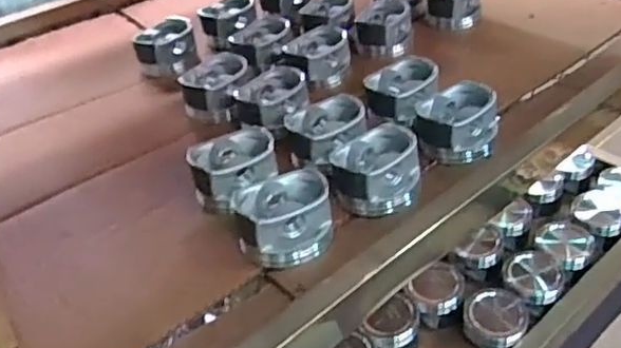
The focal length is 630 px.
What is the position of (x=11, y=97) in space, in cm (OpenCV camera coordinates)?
(-37.7, -9.8, 83.7)

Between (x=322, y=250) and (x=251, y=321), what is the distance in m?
0.087

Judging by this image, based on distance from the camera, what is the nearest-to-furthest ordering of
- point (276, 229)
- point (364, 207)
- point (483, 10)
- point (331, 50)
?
point (276, 229)
point (364, 207)
point (331, 50)
point (483, 10)

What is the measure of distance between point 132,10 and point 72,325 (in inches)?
24.24

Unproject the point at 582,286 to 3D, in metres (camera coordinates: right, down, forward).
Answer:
(0.349, 0.145, 0.795)

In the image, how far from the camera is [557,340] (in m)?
0.738

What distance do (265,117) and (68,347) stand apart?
27.9 centimetres

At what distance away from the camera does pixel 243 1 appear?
857mm

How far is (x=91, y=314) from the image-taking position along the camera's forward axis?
1.622ft

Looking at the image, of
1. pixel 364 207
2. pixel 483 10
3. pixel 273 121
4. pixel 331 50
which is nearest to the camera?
pixel 364 207

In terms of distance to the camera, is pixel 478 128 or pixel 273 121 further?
pixel 273 121

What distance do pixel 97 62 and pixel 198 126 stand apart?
28.1 cm

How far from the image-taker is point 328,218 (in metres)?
0.513

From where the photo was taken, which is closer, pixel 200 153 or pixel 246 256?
pixel 246 256

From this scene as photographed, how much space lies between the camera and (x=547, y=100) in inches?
24.36

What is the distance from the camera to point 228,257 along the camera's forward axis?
0.526m

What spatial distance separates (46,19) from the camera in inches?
37.93

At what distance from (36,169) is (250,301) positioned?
15.06 inches

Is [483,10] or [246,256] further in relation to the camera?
[483,10]

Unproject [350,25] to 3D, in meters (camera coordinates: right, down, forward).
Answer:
(0.050, -0.189, 0.796)

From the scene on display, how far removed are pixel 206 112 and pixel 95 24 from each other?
35.8 cm

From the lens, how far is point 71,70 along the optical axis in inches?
35.17

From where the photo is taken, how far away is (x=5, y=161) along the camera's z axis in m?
0.721
